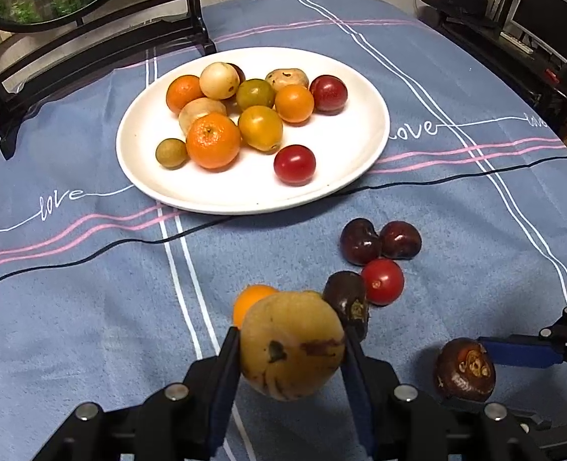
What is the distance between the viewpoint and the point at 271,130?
0.25 metres

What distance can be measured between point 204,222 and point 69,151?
217mm

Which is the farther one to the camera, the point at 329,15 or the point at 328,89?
the point at 329,15

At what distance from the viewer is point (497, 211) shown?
242 mm

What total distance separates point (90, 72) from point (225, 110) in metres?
0.29

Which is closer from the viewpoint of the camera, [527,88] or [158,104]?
[158,104]

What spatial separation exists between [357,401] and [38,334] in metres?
0.24

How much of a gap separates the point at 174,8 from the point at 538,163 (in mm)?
1119

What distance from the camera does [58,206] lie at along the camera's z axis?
9.40 inches

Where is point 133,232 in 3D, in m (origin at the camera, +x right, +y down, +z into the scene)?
(-0.121, -0.001, 0.227)

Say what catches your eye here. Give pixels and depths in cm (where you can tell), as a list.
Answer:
- white plate [340, 177]
- tabletop [64, 313]: 18.9 cm

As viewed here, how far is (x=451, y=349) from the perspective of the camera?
136mm

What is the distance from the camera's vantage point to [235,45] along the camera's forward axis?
0.40m

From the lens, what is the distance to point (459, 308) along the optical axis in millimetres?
195

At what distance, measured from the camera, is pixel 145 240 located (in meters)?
0.23

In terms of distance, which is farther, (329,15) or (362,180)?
(329,15)

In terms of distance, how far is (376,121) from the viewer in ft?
0.87

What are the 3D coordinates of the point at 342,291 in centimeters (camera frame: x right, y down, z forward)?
(3.2, 3.3, 16.5)
